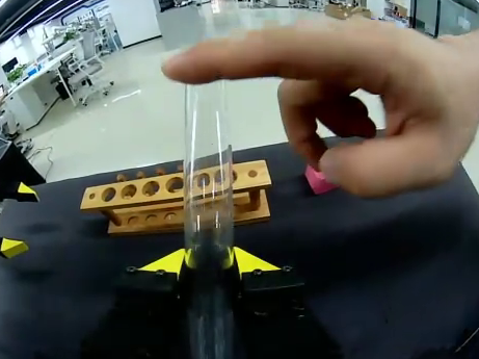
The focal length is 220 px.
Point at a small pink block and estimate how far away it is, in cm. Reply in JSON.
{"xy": [318, 183], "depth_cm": 28.6}
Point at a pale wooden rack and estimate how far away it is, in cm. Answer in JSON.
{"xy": [144, 204], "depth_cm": 23.9}
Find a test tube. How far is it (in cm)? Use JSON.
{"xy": [207, 164], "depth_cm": 10.1}
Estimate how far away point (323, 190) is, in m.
0.295
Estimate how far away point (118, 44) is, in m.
4.121
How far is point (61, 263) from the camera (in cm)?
27.4
